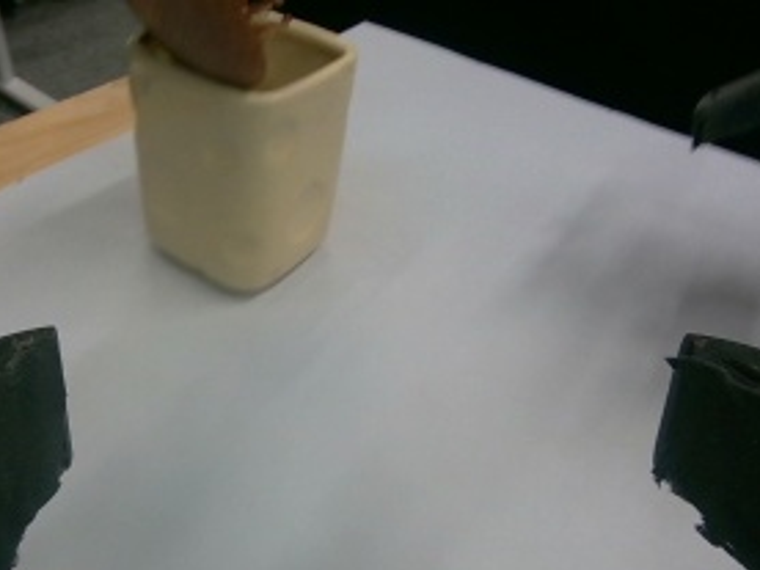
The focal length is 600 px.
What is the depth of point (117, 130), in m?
0.447
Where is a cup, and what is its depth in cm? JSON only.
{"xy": [240, 152], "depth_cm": 24.6}
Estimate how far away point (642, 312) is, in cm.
33.5
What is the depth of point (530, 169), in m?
0.431
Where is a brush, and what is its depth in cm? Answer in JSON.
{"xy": [210, 37], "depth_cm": 21.6}
